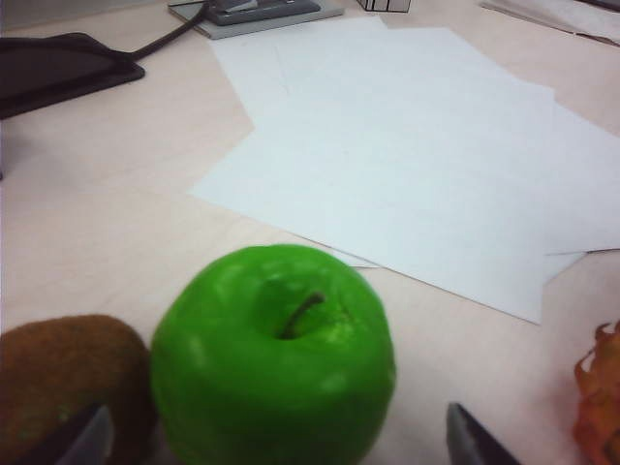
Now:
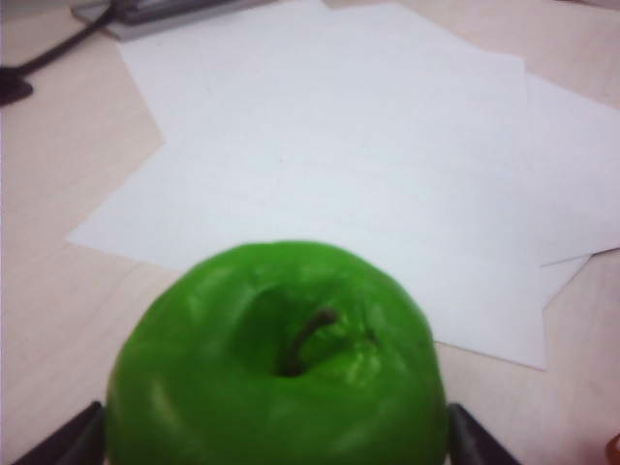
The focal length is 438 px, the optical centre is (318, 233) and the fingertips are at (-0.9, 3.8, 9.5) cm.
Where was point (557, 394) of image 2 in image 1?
[546, 342]
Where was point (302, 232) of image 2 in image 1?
[360, 210]
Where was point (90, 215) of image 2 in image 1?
[202, 177]
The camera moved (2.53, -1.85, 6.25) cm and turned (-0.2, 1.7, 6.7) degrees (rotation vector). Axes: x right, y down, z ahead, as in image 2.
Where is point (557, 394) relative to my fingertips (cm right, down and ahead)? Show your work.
Match in image 1: (546, 342)
Lens distortion: small
With the camera's turn undone = (546, 342) rotated by (0.2, -1.7, -6.7) degrees = (540, 313)
Parallax in y = 313 - 394 = -81 px
Pixels from centre = 313 - 233 = 80 px
Depth = (focal length * move down - pixels from centre * move ahead) / parallax = (438 * (-1.85) - 80 * 6.25) / (-81) = (-810.3 - 500) / (-81) = -1310.3 / (-81) = 16.2 cm
Right of the camera = (x - centre x) * depth / focal length = (557 - 318) * 16.2 / 438 = 8.8 cm
Down from the camera = (y - centre y) * depth / focal length = (394 - 233) * 16.2 / 438 = 6.0 cm
From the fingertips = (right, down, depth) - fingertips = (8.8, 6.0, 16.2) - (-0.9, 3.8, 9.5) = (9.7, 2.2, 6.7) cm
If I closed now, would that point be between the fingertips? no
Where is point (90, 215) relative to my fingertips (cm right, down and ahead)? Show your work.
Match in image 1: (202, 177)
Lens distortion: small
With the camera's turn undone = (202, 177) rotated by (0.2, -1.7, -6.7) degrees = (182, 190)
Parallax in x = 182 - 90 = 92 px
Pixels from centre = 182 - 318 = -136 px
Depth = (focal length * move right - pixels from centre * move ahead) / parallax = (438 * 2.53 - (-136) * 6.25) / 92 = (1108.14 - (-850)) / 92 = 1958.14 / 92 = 21.3 cm
Right of the camera = (x - centre x) * depth / focal length = (90 - 318) * 21.3 / 438 = -11.1 cm
Down from the camera = (y - centre y) * depth / focal length = (215 - 233) * 21.3 / 438 = -0.9 cm
From the fingertips = (right, down, depth) - fingertips = (-11.1, -0.9, 21.3) - (-0.9, 3.8, 9.5) = (-10.2, -4.7, 11.8) cm
If I closed now, would that point be between the fingertips? no
